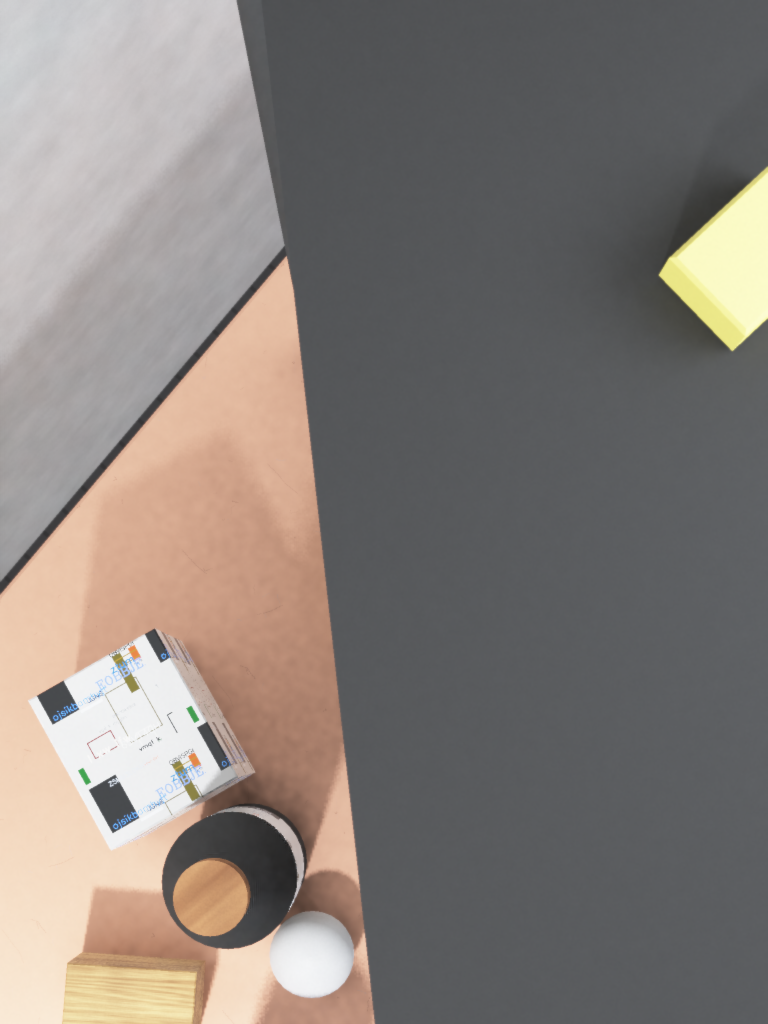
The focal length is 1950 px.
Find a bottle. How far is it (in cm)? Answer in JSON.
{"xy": [234, 875], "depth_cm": 78.3}
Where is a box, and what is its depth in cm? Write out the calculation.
Position in the image: (141, 737)
Endpoints: (98, 660), (184, 812)
Size in pixels = sqrt((184 - 98)^2 + (812 - 660)^2) = 175 px
Actual size: about 8.0 cm
Depth = focal length * actual size / size in pixels = 1950 * 8.0 / 175 = 89.1 cm
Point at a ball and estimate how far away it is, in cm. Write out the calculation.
Position in the image: (311, 954)
Endpoints: (281, 984), (341, 924)
Size in pixels = sqrt((341 - 281)^2 + (984 - 924)^2) = 85 px
Actual size: about 4.2 cm
Depth = focal length * actual size / size in pixels = 1950 * 4.2 / 85 = 96.4 cm
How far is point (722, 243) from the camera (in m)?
0.46
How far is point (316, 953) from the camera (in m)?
0.96
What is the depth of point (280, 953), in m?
0.97
